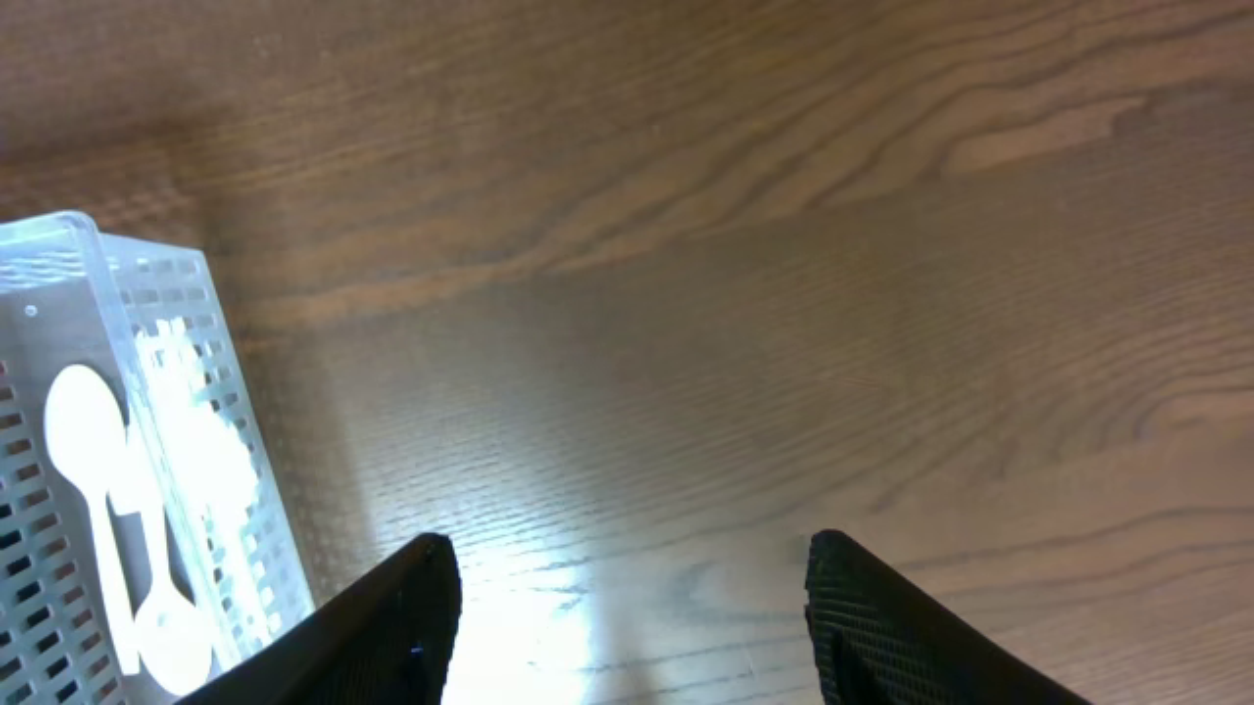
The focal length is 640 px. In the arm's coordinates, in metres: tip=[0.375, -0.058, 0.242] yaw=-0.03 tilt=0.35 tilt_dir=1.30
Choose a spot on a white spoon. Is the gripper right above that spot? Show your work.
White spoon: at (85, 433)
Going straight down, the gripper lands at: (581, 373)
Gap right in the image: about -0.256 m
Gap up in the image: about -0.031 m
Image right, in the arm's axes = (cos(yaw), sin(yaw)) = (cos(-0.03), sin(-0.03)) = (1.000, -0.030)
Image up, in the arm's axes = (-sin(yaw), cos(yaw)) = (0.030, 1.000)
Move = gap right * image right + gap up * image up = -0.256 * (1.000, -0.030) + (-0.031) * (0.030, 1.000) = (-0.257, -0.023) m
Goal = tip + move = (0.375, -0.058) + (-0.257, -0.023) = (0.118, -0.081) m
Length of the move = sqrt((-0.257)^2 + (-0.023)^2) = 0.258 m
Lined up (within 0.02 m)? 0.258 >= 0.02, so no
